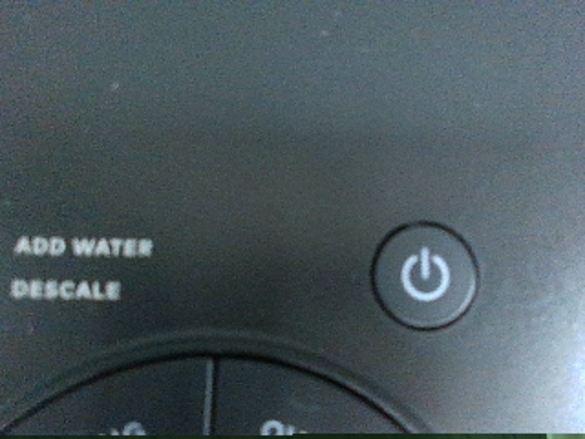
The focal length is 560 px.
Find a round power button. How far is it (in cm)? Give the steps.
Location: (425, 269)
Opposite edges: (388, 238), (462, 312)
Size in the image = sqrt((462 - 388)**2 + (312 - 238)**2) = 105 px
True size ~ 1.2 cm
Depth = focal length * true size / size in the image = 560 * 1.2 / 105 = 6.4 cm
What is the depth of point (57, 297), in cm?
6.2
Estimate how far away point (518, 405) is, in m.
0.064
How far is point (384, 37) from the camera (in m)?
0.069
